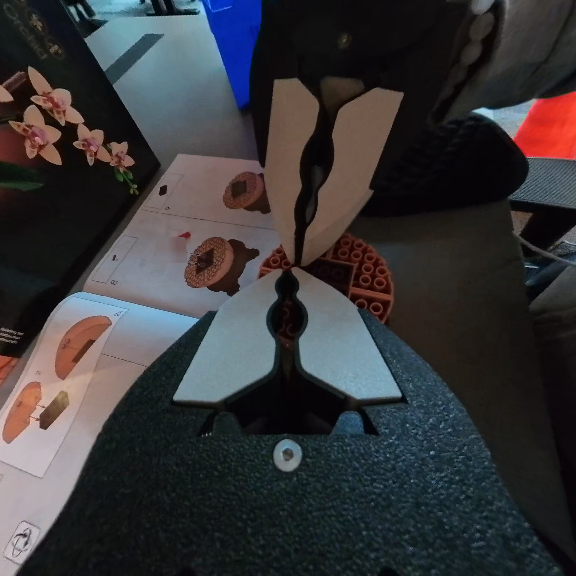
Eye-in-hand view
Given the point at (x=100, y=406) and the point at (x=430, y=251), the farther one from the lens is the point at (x=430, y=251).
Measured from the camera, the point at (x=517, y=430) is 14.7cm away.
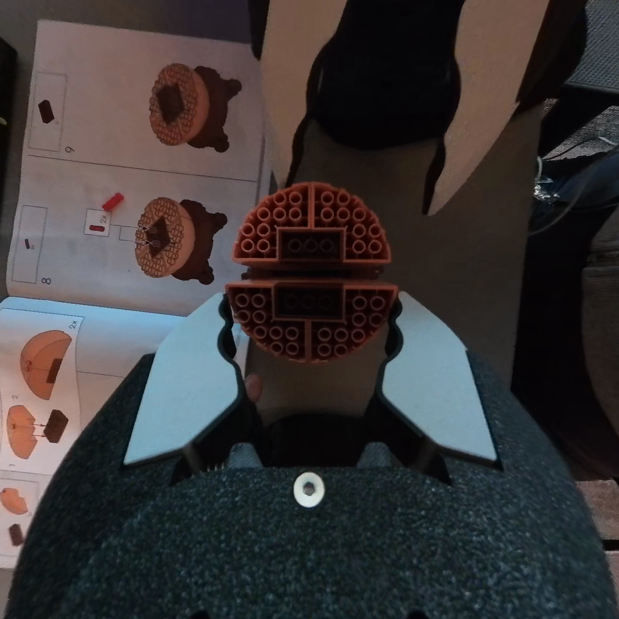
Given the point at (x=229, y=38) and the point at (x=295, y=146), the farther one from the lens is the point at (x=229, y=38).
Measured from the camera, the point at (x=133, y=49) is 18.5cm away.
